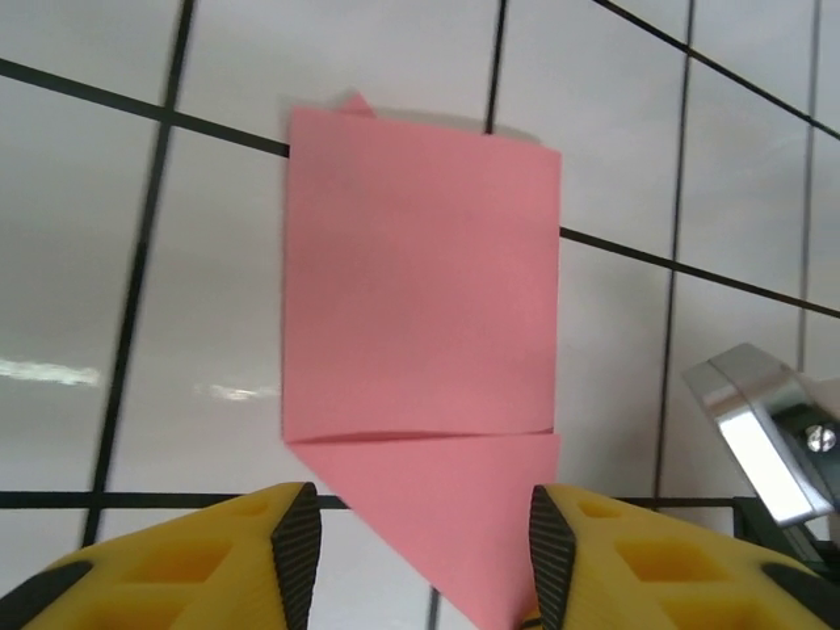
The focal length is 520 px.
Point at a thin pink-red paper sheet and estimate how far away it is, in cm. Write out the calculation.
Position in the image: (421, 263)
Edges: (420, 125), (420, 572)
Apparent size = 572 − 125 = 447 px
Real size ≈ 14.5 cm
Distance = focal length × real size / apparent size = 520 × 14.5 / 447 = 16.9 cm
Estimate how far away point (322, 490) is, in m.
0.152
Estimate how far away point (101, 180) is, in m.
0.130
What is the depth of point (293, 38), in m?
0.153
